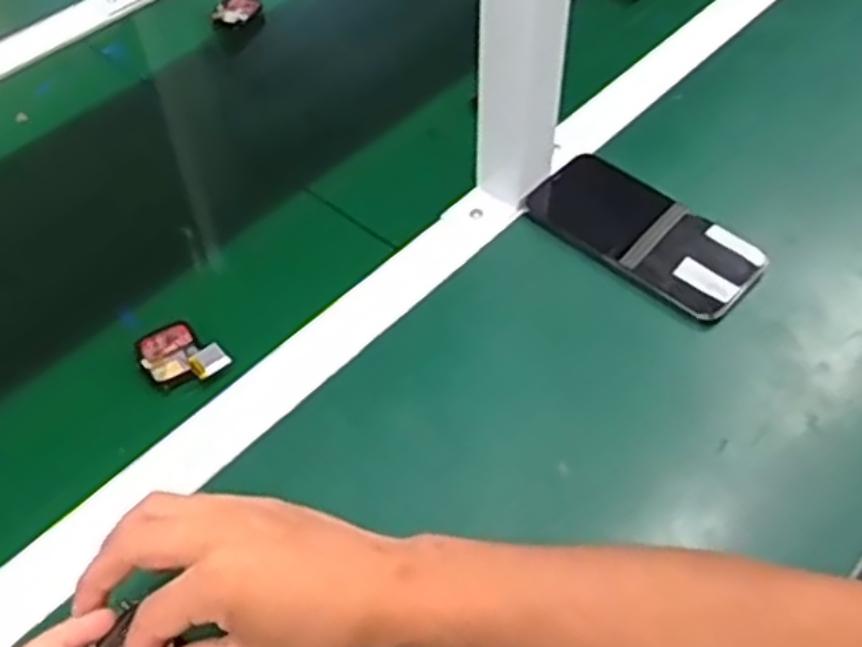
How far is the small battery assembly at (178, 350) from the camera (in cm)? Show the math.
Edges: (148, 377), (217, 342)
Actual span ≈ 4.9 cm
Span in the image = √((217 - 148)² + (377 - 342)²) = 77 px
Focal length ≈ 910 px
Distance from the camera = focal length · actual span / span in the image = 910 · 4.9 / 77 = 57.9 cm
